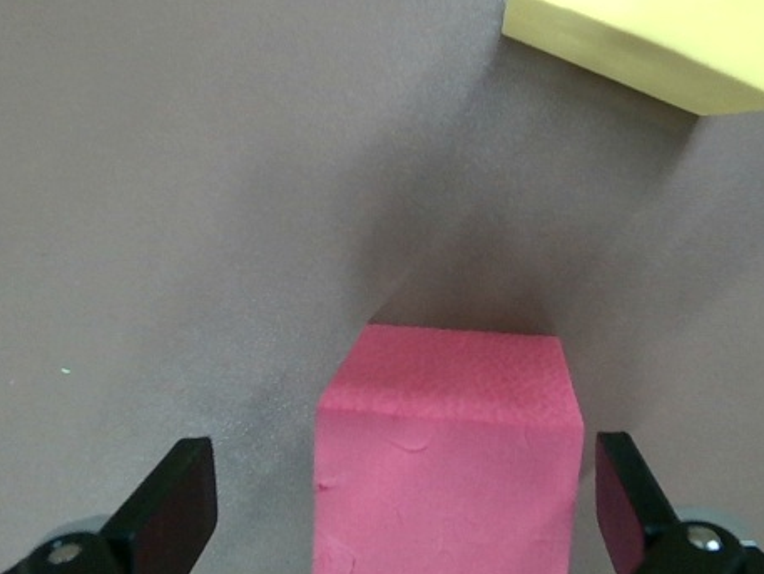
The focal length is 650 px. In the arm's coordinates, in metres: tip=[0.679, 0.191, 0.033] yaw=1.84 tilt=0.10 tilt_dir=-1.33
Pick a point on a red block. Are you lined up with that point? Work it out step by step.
Red block: pixel (447, 467)
Going straight down, the gripper lands at: (406, 445)
Error right in the picture ≈ 0.013 m
Error up in the picture ≈ 0.005 m, after correcting for the viewing angle (in raw pixels, the point is below the landing spot)
Picture right, in the arm's axes = (cos(yaw), sin(yaw)) = (cos(1.84), sin(1.84)) = (-0.266, 0.964)
Picture up, in the arm's axes = (-sin(yaw), cos(yaw)) = (-0.964, -0.266)
Move = error right · picture right + error up · picture up = 0.013 · (-0.266, 0.964) + 0.005 · (-0.964, -0.266) = (-0.008, 0.011) m
Goal = tip + move = (0.679, 0.191) + (-0.008, 0.011) = (0.671, 0.202) m
Distance to move = √((-0.008)² + 0.011²) = 0.014 m
Lined up (within 0.02 m)? 0.014 < 0.02, so yes
